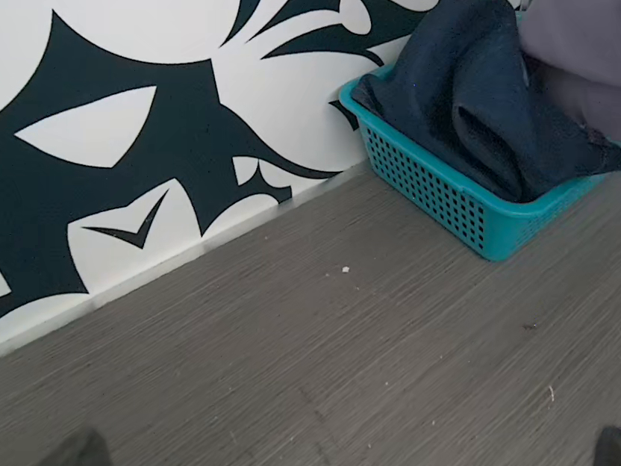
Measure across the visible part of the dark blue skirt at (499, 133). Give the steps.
Physical size ≈ 18.4 cm
Edges: (416, 27), (547, 193)
Size in the image = √((547 − 416)² + (193 − 27)²) = 211 px
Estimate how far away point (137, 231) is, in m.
0.519
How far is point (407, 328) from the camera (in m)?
0.459
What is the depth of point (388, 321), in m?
0.467
